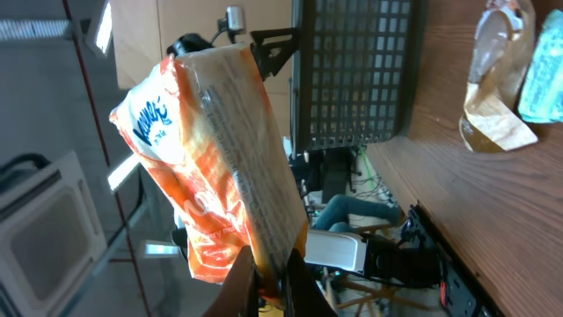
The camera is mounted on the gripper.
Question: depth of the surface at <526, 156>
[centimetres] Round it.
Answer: 36 centimetres

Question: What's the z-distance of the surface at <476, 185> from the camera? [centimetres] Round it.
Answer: 44 centimetres

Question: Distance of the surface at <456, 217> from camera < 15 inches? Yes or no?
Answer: No

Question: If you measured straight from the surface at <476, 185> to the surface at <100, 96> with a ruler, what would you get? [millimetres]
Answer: 3457 millimetres

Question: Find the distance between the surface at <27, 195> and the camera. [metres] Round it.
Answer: 1.77 metres

